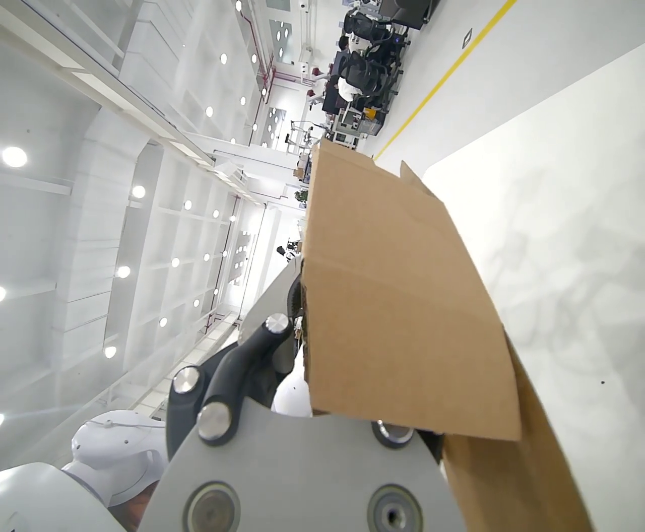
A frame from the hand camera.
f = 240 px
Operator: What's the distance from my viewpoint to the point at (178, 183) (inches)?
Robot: about 198.9 inches
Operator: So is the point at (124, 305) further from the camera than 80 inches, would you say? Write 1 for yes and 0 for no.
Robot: 1
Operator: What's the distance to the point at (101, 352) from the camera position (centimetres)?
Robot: about 371.4 centimetres
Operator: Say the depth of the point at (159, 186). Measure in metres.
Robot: about 4.562 metres
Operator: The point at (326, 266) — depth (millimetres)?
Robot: about 78 millimetres
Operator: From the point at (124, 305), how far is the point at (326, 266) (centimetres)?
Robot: about 532.9 centimetres
